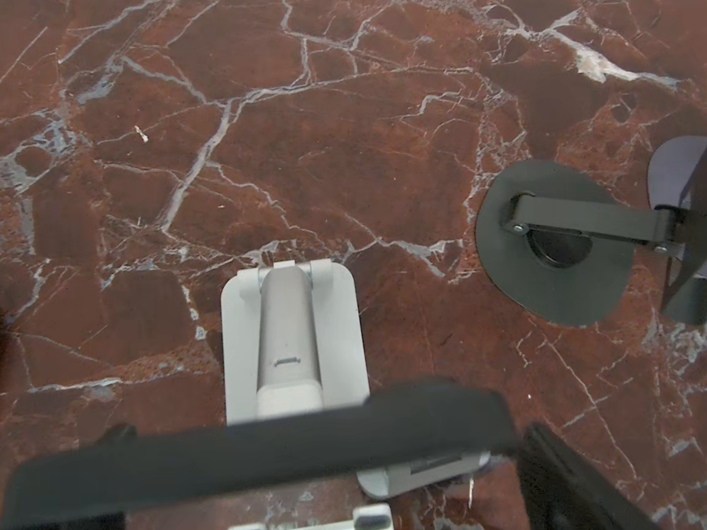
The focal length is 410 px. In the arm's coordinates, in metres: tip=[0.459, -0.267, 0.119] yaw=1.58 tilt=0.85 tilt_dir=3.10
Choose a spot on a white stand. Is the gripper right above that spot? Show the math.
White stand: at (293, 345)
Where the gripper would land: (330, 446)
Gap right in the image ≈ -0.011 m
Gap up in the image ≈ 0.025 m
Image right, in the arm's axes = (cos(yaw), sin(yaw)) = (cos(1.58), sin(1.58)) = (-0.009, 1.000)
Image up, in the arm's axes = (-sin(yaw), cos(yaw)) = (-1.000, -0.009)
Move = gap right · image right + gap up · image up = -0.011 · (-0.009, 1.000) + 0.025 · (-1.000, -0.009) = (-0.025, -0.011) m
Goal = tip + move = (0.459, -0.267) + (-0.025, -0.011) = (0.434, -0.278) m
Distance to move = √((-0.025)² + (-0.011)²) = 0.027 m
Lined up (within 0.02 m)? 0.027 ≥ 0.02, so no
